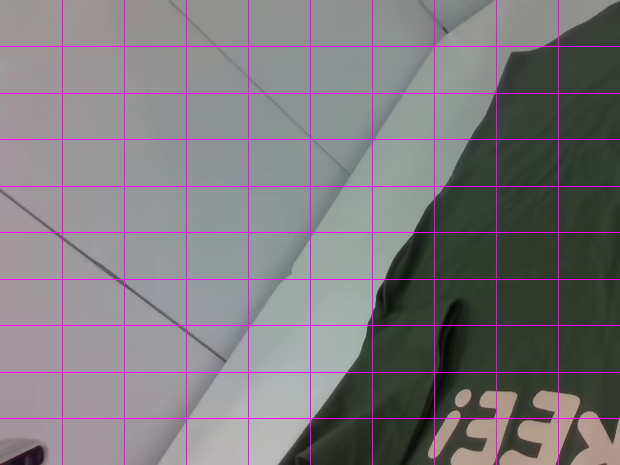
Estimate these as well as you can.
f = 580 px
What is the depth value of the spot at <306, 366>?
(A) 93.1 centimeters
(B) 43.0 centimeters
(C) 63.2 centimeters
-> (C)
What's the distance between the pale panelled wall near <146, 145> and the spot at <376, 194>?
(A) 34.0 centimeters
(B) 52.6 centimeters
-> (A)
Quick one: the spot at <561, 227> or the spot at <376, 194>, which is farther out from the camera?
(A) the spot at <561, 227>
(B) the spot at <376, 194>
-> (B)
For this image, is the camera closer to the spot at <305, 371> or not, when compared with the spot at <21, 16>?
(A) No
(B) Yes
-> (B)
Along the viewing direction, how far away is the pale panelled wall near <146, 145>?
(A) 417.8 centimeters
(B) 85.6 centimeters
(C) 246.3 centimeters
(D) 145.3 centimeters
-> (B)
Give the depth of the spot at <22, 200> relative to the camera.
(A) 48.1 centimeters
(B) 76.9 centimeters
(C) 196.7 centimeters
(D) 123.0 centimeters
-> (B)
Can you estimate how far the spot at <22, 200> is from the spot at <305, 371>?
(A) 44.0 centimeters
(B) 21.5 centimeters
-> (A)
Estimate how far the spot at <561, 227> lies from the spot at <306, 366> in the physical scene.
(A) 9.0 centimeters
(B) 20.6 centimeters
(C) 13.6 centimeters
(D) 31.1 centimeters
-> (D)
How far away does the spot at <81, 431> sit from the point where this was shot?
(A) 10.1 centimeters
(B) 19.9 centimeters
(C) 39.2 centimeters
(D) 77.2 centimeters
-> (D)
